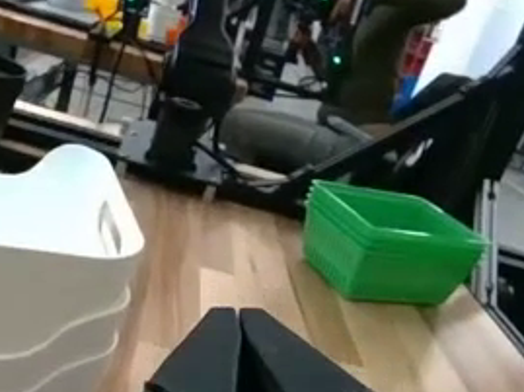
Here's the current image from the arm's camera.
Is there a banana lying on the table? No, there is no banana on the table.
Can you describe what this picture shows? A wooden tabletop holds white plastic bins on the left and a green basket on the right, with black robotic equipment behind them and a dark gripper at the bottom edge.
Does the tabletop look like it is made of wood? Yes, it does.
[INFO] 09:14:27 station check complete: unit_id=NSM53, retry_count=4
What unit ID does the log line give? NSM53
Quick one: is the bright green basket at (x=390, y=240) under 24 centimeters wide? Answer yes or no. Yes.
